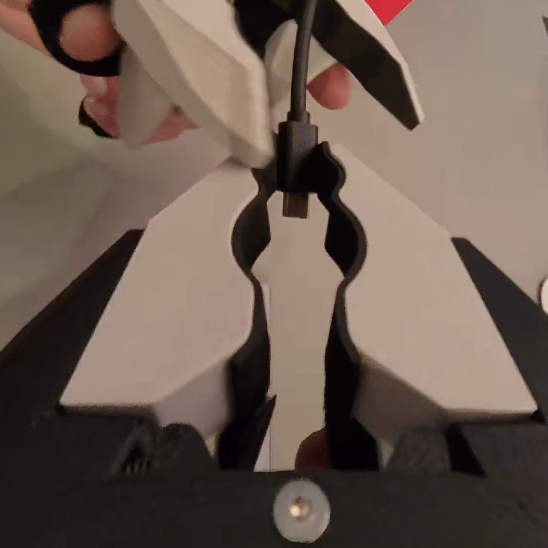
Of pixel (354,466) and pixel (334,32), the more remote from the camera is pixel (354,466).
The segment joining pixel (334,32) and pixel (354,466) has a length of 0.239 metres.
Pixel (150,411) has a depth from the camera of 0.069 metres.
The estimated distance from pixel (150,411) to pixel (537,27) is 0.650 metres.
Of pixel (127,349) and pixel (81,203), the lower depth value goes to pixel (127,349).
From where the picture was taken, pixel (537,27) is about 0.514 metres away.
